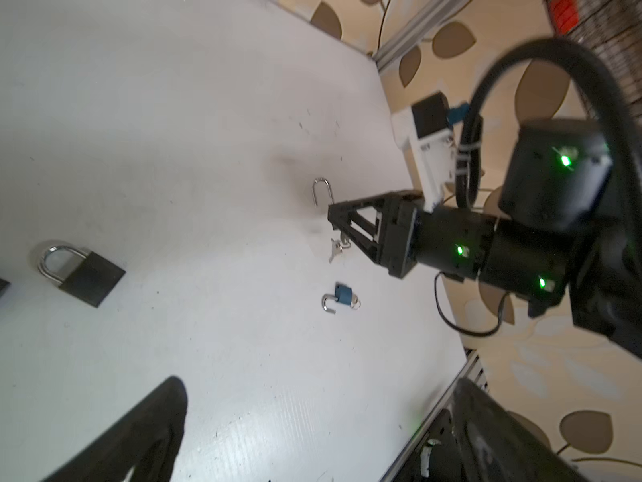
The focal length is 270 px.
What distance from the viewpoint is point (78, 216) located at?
21.9cm

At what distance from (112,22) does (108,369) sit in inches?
12.41

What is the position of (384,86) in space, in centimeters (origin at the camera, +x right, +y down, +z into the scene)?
(17.6, -39.7, 73.6)

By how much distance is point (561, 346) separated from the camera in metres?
0.538

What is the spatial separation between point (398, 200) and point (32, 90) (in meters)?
0.317

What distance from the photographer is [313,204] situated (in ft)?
1.316

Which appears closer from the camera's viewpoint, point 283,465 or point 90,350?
point 90,350

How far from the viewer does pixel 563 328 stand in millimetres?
532

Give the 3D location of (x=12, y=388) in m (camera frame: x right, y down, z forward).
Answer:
(-0.202, 0.090, 0.175)

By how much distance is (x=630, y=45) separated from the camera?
40.1cm

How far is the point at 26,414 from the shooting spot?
0.176 meters

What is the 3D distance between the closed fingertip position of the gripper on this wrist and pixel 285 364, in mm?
231

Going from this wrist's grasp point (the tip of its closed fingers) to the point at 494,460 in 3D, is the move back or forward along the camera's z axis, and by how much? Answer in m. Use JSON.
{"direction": "back", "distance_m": 0.019}

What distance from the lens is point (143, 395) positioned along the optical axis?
0.714 feet

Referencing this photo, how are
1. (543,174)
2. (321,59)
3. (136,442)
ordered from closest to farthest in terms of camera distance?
1. (136,442)
2. (543,174)
3. (321,59)

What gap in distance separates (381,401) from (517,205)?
12.63 inches

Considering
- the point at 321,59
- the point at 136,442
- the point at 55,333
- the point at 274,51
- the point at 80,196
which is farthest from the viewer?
the point at 321,59

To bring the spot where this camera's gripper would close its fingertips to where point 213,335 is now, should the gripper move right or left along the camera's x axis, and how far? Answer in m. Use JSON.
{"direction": "left", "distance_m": 0.105}

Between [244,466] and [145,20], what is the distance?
0.449m

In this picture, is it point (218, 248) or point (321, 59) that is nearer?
point (218, 248)

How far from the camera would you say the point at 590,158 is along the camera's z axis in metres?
0.156

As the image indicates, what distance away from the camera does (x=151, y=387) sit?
22.2 centimetres

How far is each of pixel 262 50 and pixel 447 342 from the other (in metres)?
0.609

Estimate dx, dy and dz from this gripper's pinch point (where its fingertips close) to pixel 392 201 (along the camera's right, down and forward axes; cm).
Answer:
(6.5, -8.4, 14.6)

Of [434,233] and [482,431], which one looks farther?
[434,233]

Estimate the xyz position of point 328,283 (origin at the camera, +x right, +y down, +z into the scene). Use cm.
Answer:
(1.1, 5.7, 38.2)

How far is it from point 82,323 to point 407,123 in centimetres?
30.4
